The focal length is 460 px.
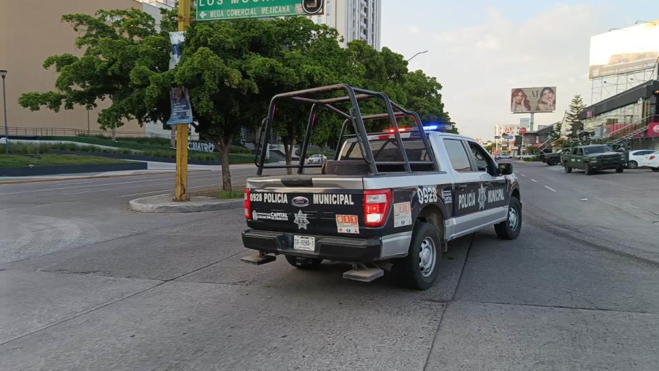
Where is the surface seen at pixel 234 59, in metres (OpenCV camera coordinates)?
(-2.86, -3.79, 13.97)

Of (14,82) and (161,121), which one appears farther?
(14,82)

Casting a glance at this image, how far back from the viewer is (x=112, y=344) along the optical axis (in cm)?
411

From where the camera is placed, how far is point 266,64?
43.5 feet

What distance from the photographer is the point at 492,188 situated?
293 inches

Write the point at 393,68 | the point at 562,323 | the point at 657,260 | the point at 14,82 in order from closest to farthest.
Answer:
1. the point at 562,323
2. the point at 657,260
3. the point at 393,68
4. the point at 14,82

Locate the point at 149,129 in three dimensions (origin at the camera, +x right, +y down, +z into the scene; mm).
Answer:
(-24812, -7645, 63844)

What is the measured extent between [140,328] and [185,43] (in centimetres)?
1146

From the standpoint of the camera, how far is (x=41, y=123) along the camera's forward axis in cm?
5006

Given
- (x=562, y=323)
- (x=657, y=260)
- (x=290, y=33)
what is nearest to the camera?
(x=562, y=323)

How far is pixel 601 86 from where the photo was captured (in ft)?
223

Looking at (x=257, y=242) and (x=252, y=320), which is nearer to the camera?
(x=252, y=320)

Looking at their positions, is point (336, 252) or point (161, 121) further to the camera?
point (161, 121)

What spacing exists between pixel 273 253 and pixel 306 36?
527 inches

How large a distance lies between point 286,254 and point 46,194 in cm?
1784

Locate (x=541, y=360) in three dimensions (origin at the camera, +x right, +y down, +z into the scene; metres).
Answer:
(1.64, 1.36, 3.60)

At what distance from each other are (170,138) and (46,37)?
17712 millimetres

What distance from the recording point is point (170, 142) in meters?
57.8

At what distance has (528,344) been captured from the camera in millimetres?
3877

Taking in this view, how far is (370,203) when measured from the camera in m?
4.68

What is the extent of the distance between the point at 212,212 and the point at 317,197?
28.5 feet

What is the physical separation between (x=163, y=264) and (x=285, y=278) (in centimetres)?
217

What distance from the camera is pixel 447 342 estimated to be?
13.0 feet
